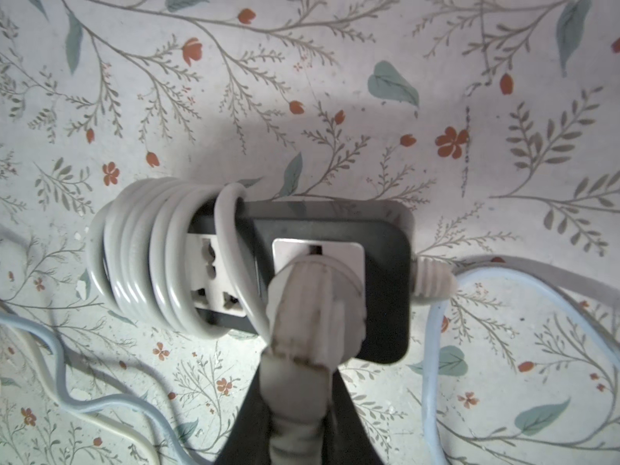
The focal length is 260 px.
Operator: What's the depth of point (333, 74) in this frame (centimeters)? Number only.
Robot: 15.7
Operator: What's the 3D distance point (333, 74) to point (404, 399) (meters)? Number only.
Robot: 0.200
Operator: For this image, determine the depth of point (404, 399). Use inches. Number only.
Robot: 7.0
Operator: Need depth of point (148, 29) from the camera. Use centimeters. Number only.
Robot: 17.1
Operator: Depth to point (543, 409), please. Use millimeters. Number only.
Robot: 164
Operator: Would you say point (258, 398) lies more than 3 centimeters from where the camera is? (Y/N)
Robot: Y
